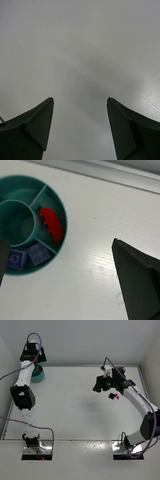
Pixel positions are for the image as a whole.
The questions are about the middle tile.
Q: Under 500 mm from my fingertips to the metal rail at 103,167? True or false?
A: true
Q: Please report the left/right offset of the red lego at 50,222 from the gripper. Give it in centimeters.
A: Measured left/right from the fingertips, the red lego at 50,222 sits 2.3 cm to the left.
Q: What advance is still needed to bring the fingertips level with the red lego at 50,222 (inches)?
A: Projected onto the approach axis, the distance from the fingertips to the red lego at 50,222 comes to 4.7 in.
